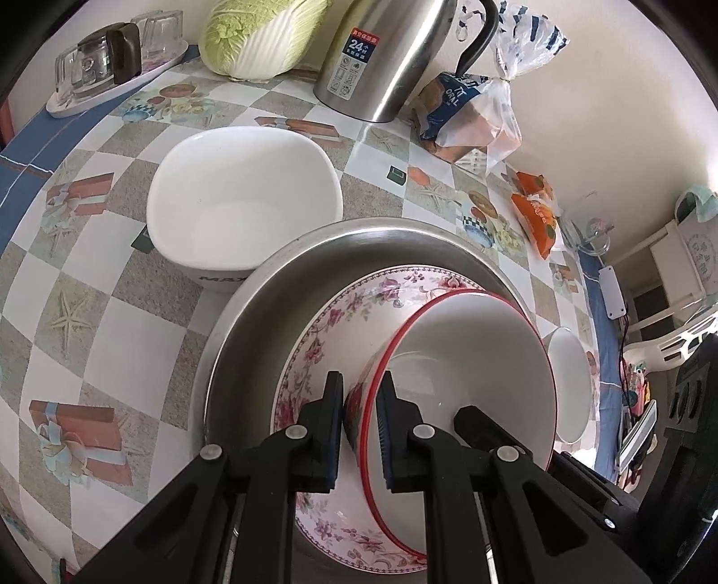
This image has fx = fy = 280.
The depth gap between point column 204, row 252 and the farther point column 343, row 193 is 6.5 centimetres.
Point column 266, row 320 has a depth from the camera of 11.5 centimetres.
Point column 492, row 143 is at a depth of 27.3 centimetres.
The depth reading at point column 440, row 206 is 28.2 centimetres.
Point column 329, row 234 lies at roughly 13.2 centimetres from the camera.
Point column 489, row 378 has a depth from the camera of 14.5 centimetres.
